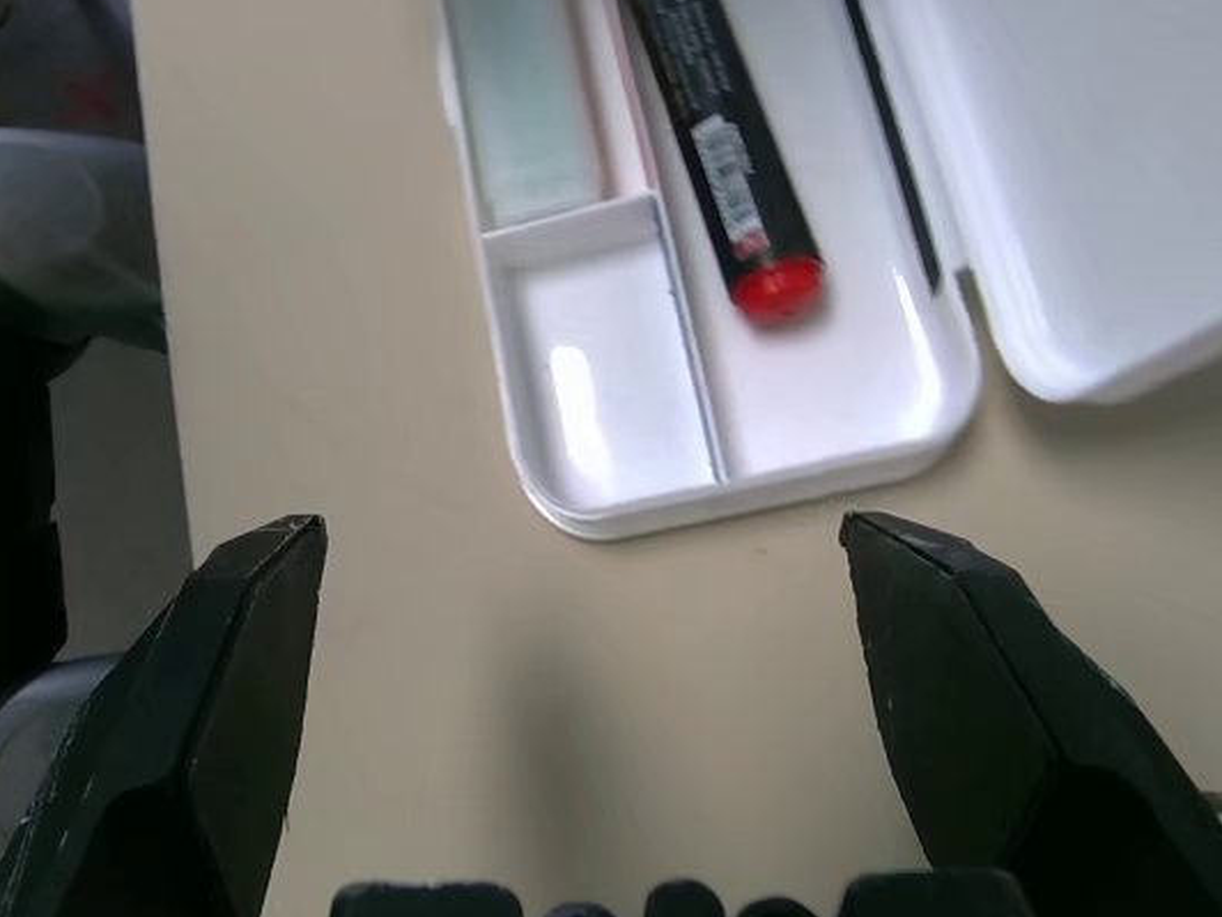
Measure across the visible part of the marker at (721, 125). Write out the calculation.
Real size ~ 1.7 cm
Edge pixels: (678, 141), (760, 112)
Apparent size = sqrt((760 - 678)**2 + (141 - 112)**2) = 87 px
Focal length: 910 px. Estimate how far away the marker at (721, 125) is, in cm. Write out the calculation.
Depth = focal length * real size / apparent size = 910 * 1.7 / 87 = 17.8 cm
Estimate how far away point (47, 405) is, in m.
0.398
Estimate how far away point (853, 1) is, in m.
0.186
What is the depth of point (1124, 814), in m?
0.074
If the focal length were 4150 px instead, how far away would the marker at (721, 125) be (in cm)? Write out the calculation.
Depth = focal length * real size / apparent size = 4150 * 1.7 / 87 = 81.1 cm
